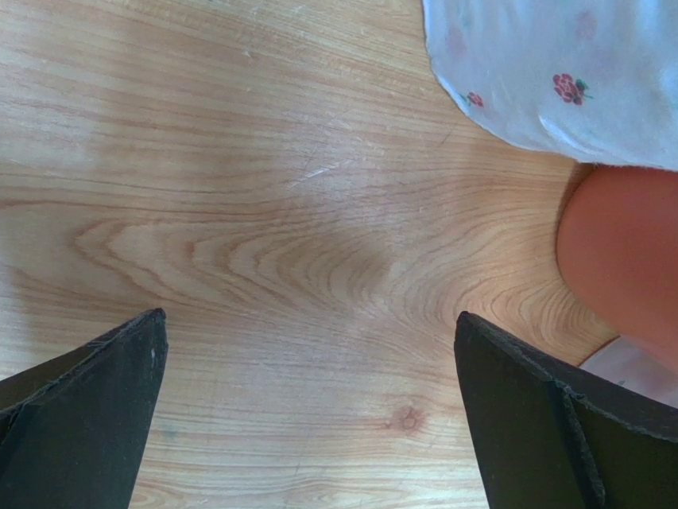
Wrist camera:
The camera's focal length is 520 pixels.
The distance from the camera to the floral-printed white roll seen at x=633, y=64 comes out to 4.0in.
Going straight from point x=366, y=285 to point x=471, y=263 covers 1.6in.
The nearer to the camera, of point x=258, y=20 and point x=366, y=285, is point x=258, y=20.
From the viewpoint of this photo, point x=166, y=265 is 5.8in away.
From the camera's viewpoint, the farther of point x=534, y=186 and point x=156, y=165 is point x=534, y=186.
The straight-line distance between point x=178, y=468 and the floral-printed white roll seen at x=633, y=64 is 6.6in.
